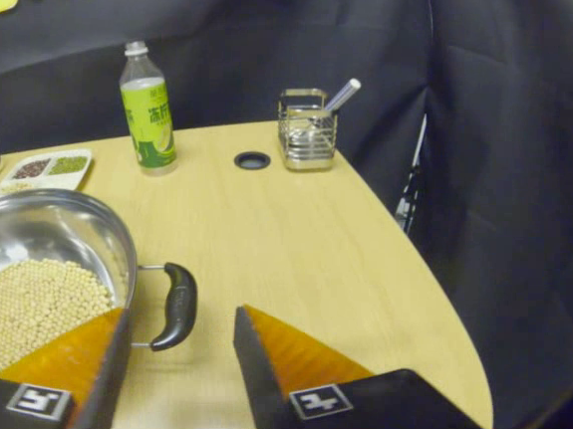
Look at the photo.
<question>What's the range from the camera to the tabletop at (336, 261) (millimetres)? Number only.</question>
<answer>328</answer>
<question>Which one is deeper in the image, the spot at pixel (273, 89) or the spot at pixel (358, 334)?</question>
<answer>spot at pixel (273, 89)</answer>
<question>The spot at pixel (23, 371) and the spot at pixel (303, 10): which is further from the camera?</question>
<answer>spot at pixel (303, 10)</answer>
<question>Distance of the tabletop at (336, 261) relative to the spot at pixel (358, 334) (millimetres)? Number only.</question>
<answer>95</answer>
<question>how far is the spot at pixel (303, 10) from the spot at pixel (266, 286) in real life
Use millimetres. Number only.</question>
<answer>653</answer>
